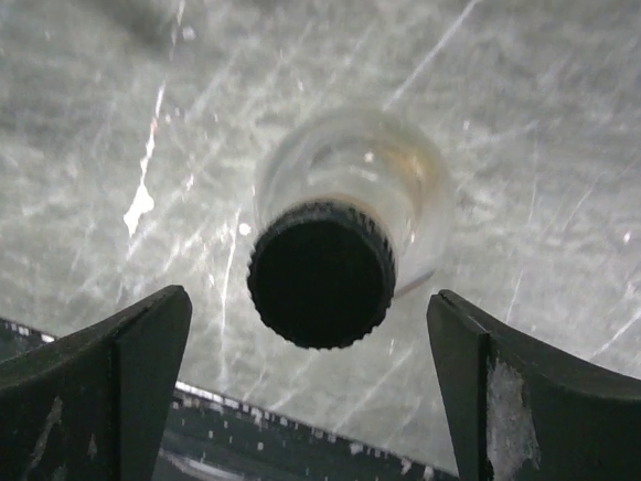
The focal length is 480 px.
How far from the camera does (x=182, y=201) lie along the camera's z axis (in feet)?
1.163

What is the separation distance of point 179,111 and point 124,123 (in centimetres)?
4.3

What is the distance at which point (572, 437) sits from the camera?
0.204 ft

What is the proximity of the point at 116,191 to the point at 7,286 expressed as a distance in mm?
126

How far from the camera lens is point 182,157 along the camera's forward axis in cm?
34.9

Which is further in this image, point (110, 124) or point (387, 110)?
point (110, 124)

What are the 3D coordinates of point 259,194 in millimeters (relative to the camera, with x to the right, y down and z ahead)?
(-44, -33, 347)

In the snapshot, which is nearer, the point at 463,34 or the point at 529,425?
the point at 529,425

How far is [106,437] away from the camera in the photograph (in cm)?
9.5

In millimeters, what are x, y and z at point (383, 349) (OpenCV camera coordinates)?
(47, 81, 356)

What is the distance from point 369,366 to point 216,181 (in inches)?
7.01

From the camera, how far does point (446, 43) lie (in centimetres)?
31.5

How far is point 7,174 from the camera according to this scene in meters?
0.367

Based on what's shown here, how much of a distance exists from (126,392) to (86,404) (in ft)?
0.054

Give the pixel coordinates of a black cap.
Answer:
(322, 273)

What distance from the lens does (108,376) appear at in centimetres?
9.7

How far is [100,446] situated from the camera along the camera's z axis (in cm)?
9.3

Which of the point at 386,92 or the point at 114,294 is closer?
the point at 386,92
